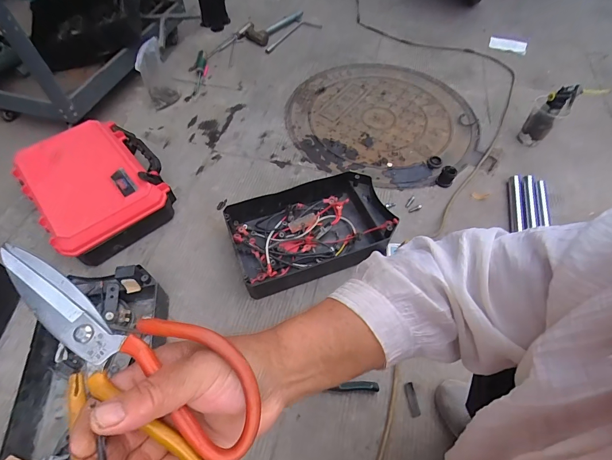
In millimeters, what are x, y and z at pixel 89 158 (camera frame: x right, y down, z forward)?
(-523, -173, 802)

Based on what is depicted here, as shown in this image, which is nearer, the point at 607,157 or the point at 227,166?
the point at 227,166

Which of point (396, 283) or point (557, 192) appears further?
point (557, 192)

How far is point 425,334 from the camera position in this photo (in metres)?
0.286

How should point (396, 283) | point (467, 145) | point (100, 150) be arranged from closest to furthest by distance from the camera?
point (396, 283) → point (100, 150) → point (467, 145)

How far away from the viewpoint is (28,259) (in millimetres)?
225

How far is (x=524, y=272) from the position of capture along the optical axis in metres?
0.254

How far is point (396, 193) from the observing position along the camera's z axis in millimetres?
898

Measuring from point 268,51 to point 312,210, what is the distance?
788mm

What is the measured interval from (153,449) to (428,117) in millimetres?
1166

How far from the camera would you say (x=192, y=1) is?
1.519m

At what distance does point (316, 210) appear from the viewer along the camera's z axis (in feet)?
2.696

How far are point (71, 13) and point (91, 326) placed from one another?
1.330 metres

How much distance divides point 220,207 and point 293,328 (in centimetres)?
66.0

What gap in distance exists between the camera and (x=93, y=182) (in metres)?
0.769

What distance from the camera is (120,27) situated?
1.011m

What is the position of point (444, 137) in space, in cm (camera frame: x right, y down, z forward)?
(44.5, -29.7, 106.3)

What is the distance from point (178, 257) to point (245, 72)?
765mm

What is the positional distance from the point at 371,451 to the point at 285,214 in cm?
51.6

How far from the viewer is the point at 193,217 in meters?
0.831

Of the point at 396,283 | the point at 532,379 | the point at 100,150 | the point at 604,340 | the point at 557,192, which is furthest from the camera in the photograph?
the point at 557,192

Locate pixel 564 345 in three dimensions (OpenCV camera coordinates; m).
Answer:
(0.159, 0.071, 0.204)

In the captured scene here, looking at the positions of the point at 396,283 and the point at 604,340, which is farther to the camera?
the point at 396,283
